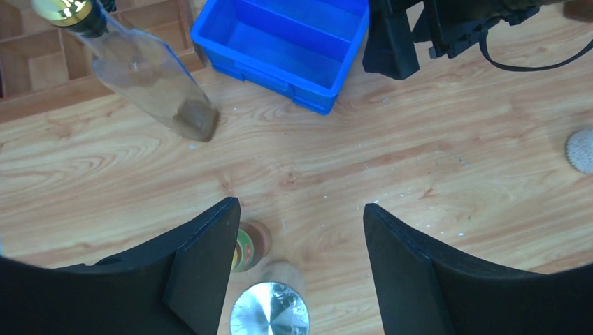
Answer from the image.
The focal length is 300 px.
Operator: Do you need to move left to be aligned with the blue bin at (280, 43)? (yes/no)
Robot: yes
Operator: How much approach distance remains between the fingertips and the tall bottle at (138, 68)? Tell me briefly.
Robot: Estimated 14 cm.
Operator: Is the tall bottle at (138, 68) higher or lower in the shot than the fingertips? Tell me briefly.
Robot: The tall bottle at (138, 68) is higher in the shot.
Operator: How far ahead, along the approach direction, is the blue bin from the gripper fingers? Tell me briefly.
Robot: Roughly 36 cm.
